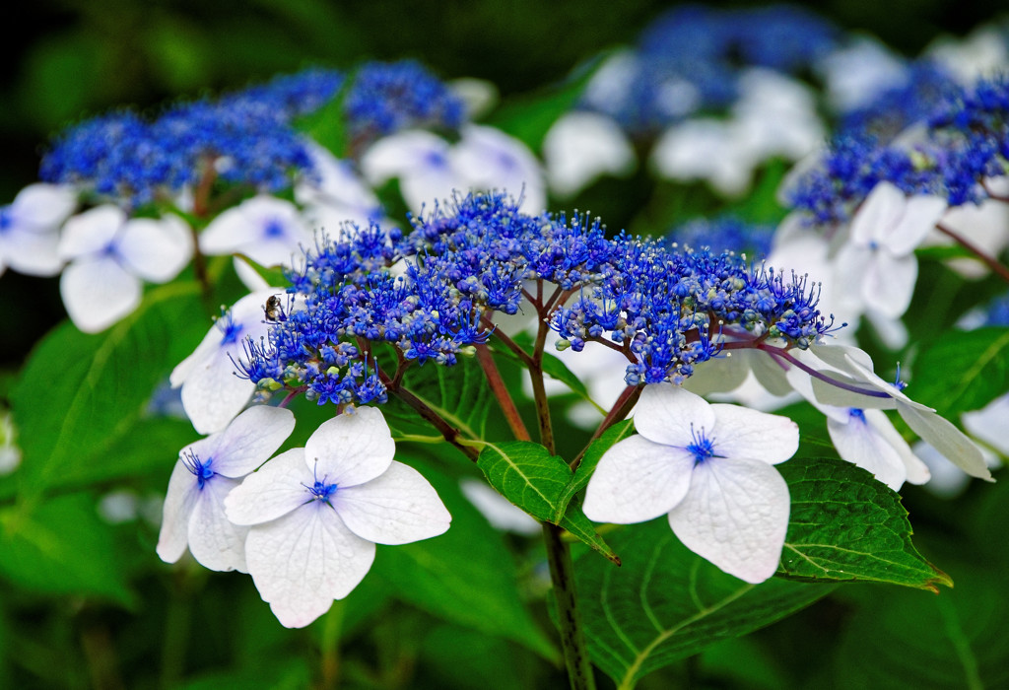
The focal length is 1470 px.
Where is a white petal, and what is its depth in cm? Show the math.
Pixel: (305, 562)
Endpoints: (256, 586), (361, 537)
Span in pixels = sqrt((361 - 256)^2 + (586 - 537)^2) = 116 px
Real span: about 1.8 cm
Distance from the camera = focal length * real span / span in pixels = 1470 * 1.8 / 116 = 22.8 cm
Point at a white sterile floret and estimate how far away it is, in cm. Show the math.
Pixel: (329, 515)
Endpoints: (256, 584), (393, 451)
Span in pixels = sqrt((393 - 256)^2 + (584 - 451)^2) = 191 px
Real span: about 3.0 cm
Distance from the camera = focal length * real span / span in pixels = 1470 * 3.0 / 191 = 23.1 cm
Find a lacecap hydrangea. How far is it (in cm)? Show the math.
Pixel: (511, 278)
Endpoints: (274, 314), (814, 287)
Span in pixels = sqrt((814 - 274)^2 + (314 - 287)^2) = 541 px
Real span: about 9.1 cm
Distance from the camera = focal length * real span / span in pixels = 1470 * 9.1 / 541 = 24.7 cm
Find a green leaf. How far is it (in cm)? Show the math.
Pixel: (98, 386)
Endpoints: (17, 477), (197, 288)
Span in pixels = sqrt((197 - 17)^2 + (477 - 288)^2) = 261 px
Real span: about 6.1 cm
Distance from the camera = focal length * real span / span in pixels = 1470 * 6.1 / 261 = 34.4 cm
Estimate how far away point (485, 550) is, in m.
0.319
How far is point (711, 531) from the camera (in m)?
0.224
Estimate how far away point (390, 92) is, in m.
0.460
